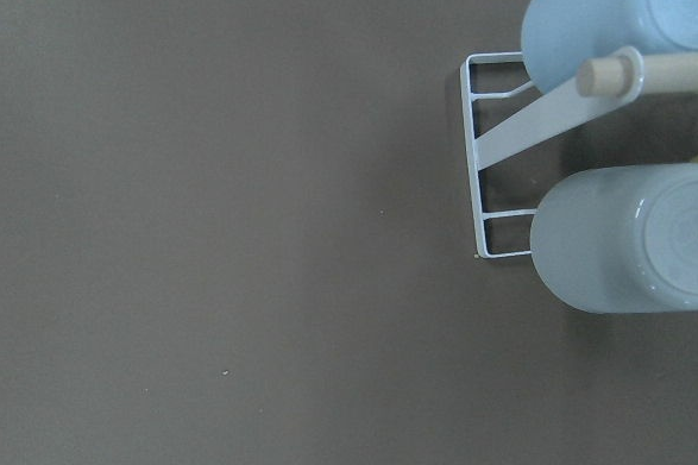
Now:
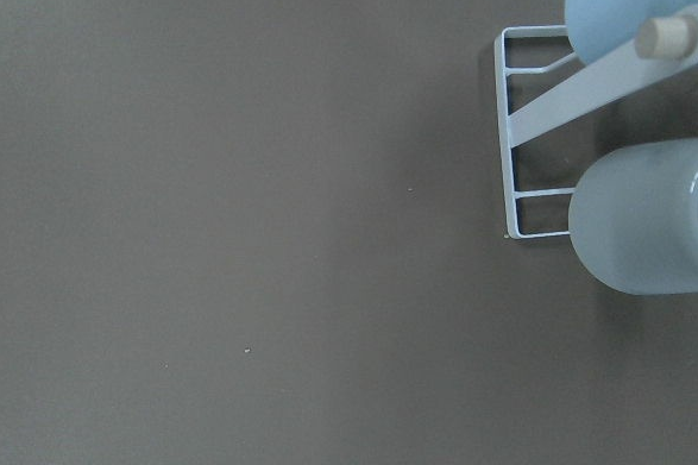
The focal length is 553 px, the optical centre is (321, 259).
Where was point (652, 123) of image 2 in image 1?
[614, 144]
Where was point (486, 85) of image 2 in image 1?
[454, 109]
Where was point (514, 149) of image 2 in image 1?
[481, 171]
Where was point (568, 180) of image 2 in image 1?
[533, 201]
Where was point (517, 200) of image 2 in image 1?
[485, 221]
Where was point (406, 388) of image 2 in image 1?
[381, 405]
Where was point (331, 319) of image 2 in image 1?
[307, 339]
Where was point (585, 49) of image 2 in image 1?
[541, 79]
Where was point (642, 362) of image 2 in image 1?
[610, 375]
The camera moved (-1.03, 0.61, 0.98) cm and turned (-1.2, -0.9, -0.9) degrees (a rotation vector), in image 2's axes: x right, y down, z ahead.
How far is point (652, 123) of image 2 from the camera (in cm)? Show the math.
In image 1: (614, 144)
Lens distortion: small
With the camera's turn undone = (614, 144) rotated by (1.2, 0.9, 0.9) degrees = (628, 136)
Shift in x = 628 - 652 = -24 px
Pixels from centre = 628 - 321 = 307 px
Depth = (focal length × move right - pixels from centre × move ahead) / shift = (553 × (-1.03) - 307 × 0.98) / (-24) = (-569.59 - 300.86) / (-24) = -870.45 / (-24) = 36.3 cm
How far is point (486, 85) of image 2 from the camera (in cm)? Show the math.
In image 1: (454, 109)
Lens distortion: small
With the camera's turn undone = (454, 109) rotated by (1.2, 0.9, 0.9) degrees = (466, 98)
Shift in x = 466 - 486 = -20 px
Pixels from centre = 466 - 321 = 145 px
Depth = (focal length × move right - pixels from centre × move ahead) / shift = (553 × (-1.03) - 145 × 0.98) / (-20) = (-569.59 - 142.1) / (-20) = -711.69 / (-20) = 35.6 cm
